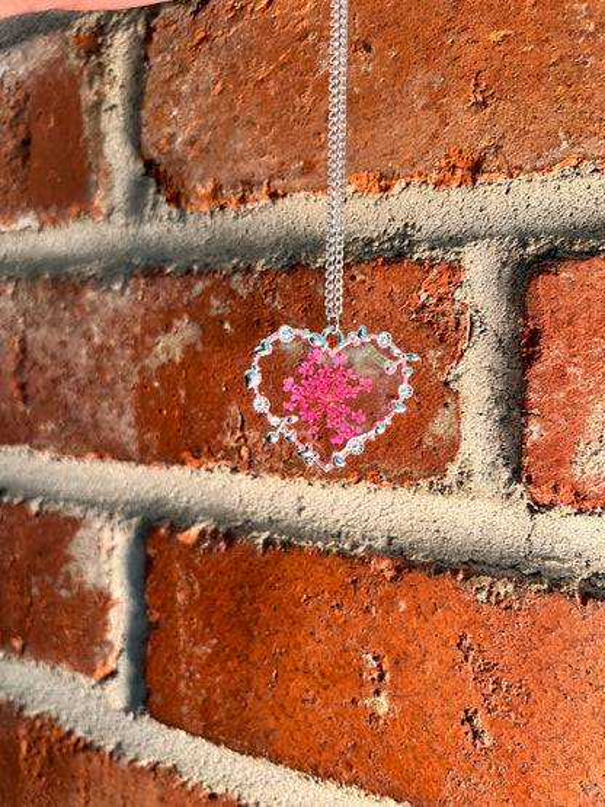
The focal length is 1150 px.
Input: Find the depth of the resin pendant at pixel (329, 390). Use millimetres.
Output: 243 millimetres from the camera.
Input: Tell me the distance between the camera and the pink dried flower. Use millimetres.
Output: The depth is 243 millimetres.
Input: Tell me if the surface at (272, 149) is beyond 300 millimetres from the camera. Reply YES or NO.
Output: NO.
